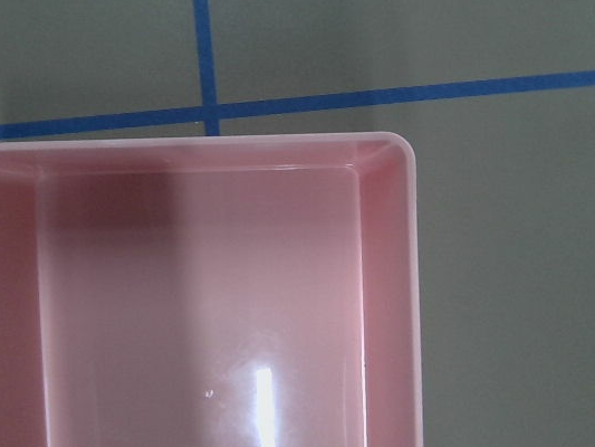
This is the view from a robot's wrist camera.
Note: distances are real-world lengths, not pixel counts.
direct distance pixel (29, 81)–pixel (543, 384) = 41.0 cm
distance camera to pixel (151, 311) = 35.1 cm
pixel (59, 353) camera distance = 35.0 cm
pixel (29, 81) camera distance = 34.2 cm
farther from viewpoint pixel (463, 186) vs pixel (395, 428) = Pixel (463, 186)
